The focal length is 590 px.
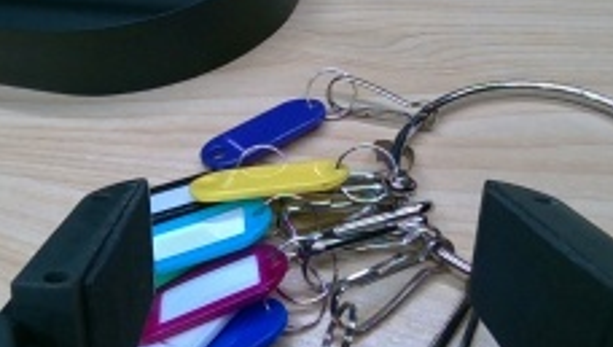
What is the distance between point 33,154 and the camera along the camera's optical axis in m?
0.209

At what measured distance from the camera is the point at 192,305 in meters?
0.145

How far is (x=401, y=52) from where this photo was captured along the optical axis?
23.4 cm

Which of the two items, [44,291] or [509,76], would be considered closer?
[44,291]

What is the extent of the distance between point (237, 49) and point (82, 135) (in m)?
0.071

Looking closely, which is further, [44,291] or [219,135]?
[219,135]

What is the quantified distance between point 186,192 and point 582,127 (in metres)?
0.128

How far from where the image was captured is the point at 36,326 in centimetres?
6.8

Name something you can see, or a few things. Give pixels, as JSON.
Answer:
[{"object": "key ring", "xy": [557, 149]}]

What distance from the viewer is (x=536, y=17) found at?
9.59 inches

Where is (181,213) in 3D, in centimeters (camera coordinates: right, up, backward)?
(-3.7, -1.2, -17.2)

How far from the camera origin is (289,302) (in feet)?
0.504

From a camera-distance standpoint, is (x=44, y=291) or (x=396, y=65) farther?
(x=396, y=65)

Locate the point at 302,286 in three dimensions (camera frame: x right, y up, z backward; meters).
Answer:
(-0.001, -0.031, -0.157)

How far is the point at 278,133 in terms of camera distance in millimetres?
198

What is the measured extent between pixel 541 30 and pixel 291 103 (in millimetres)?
104

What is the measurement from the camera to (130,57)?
0.220m

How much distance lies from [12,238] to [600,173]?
18.2 cm
